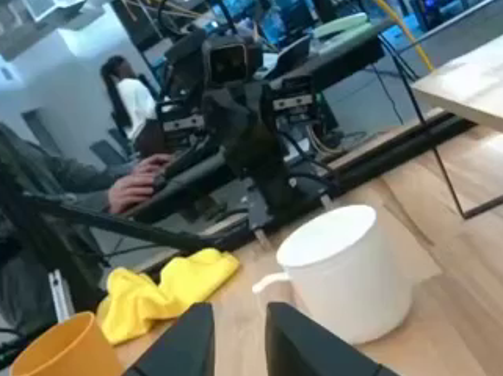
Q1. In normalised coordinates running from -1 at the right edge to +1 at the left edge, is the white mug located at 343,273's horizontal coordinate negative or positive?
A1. negative

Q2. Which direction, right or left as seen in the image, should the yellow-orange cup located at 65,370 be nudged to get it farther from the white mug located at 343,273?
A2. left

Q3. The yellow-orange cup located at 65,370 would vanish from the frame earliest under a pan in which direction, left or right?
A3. right

